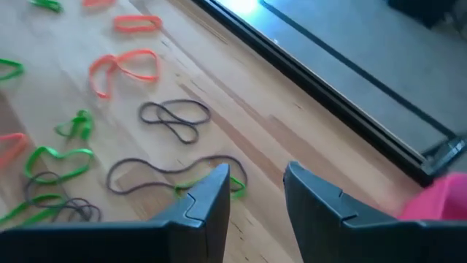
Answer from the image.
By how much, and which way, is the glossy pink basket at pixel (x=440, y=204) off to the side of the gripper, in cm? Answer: Right by 17.1 centimeters
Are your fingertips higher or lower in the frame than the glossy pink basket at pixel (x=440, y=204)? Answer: Higher
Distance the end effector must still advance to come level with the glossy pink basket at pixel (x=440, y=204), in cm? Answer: 8.0 centimeters
